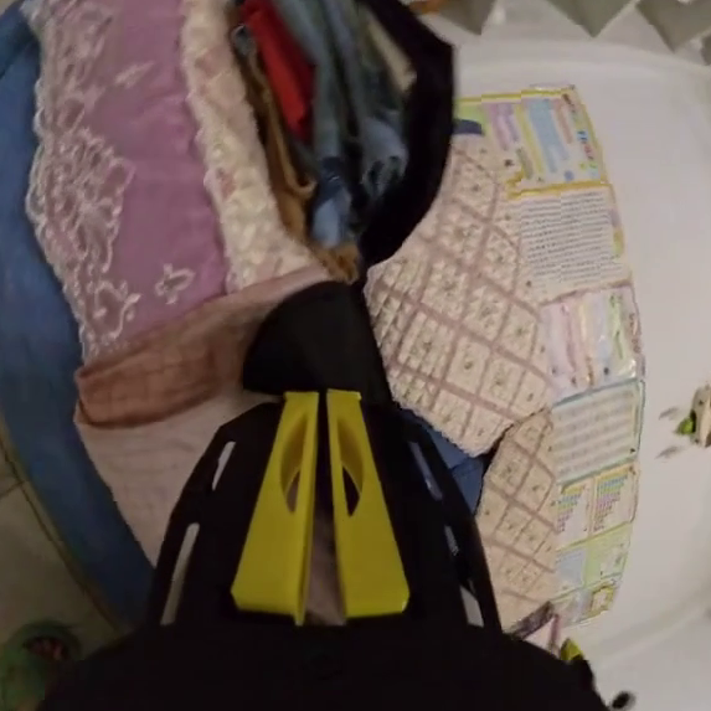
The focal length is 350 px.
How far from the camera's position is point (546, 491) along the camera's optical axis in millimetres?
1551

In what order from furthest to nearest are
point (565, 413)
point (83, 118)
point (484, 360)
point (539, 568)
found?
1. point (565, 413)
2. point (539, 568)
3. point (484, 360)
4. point (83, 118)

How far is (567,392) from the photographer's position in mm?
1931

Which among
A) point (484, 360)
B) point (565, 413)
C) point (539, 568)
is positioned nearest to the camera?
point (484, 360)

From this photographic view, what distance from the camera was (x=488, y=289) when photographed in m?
1.32

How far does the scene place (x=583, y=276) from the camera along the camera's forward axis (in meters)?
1.80

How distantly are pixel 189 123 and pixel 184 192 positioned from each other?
104 mm

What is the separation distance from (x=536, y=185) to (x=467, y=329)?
113.9cm

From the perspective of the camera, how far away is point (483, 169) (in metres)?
1.32

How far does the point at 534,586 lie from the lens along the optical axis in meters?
1.62

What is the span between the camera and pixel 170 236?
38.5 cm

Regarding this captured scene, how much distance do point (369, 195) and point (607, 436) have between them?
2333mm

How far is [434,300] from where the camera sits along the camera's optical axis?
1233 mm

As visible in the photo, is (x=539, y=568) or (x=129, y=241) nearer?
(x=129, y=241)

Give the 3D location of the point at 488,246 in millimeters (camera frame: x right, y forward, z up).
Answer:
(530, 1320, 439)

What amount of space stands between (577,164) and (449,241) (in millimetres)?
1268

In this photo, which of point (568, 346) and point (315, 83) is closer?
point (315, 83)

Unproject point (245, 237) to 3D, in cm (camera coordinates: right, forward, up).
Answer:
(-13.5, 41.2, 14.9)

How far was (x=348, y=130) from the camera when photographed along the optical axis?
448 mm

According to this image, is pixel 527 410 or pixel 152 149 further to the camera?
pixel 527 410

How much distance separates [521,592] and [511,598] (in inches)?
2.98

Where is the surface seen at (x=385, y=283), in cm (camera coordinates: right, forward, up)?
(10.3, 118.2, 24.6)

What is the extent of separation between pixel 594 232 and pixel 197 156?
2166mm
